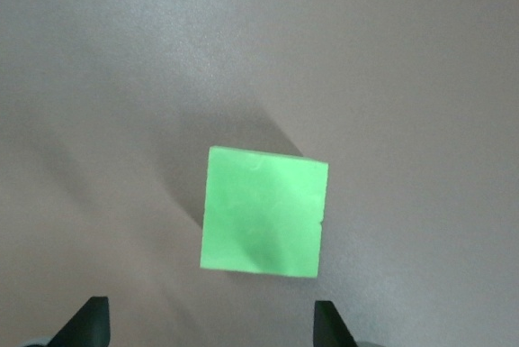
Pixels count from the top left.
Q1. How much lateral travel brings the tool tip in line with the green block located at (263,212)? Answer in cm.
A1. 2.5 centimetres to the right.

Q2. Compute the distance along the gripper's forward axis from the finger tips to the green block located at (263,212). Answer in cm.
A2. 1.4 centimetres.

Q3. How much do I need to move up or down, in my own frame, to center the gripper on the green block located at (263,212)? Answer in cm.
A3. 4.8 centimetres up.

